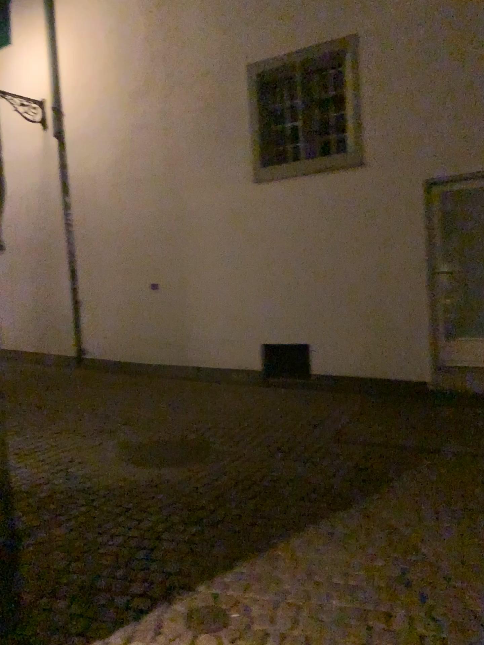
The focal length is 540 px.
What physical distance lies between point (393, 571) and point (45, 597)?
1.63 meters

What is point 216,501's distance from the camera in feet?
11.3

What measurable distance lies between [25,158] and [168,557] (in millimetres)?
2170

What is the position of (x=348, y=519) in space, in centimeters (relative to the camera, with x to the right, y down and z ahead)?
(63, 119, 315)

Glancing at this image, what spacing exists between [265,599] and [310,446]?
82.0 inches

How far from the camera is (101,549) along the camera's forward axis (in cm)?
285

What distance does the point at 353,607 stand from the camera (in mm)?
2330

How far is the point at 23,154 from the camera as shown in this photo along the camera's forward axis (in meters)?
2.71

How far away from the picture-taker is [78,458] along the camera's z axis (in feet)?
13.7

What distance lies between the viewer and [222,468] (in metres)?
4.01

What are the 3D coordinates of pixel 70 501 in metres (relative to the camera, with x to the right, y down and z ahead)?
(-1.09, 1.19, 3.43)

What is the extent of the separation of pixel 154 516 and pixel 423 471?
1.88m

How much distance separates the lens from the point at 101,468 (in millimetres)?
3994

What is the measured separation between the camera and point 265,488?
3.61 m

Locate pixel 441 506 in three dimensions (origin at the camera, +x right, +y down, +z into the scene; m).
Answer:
(1.22, 1.16, 3.26)

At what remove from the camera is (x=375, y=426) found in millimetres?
4703
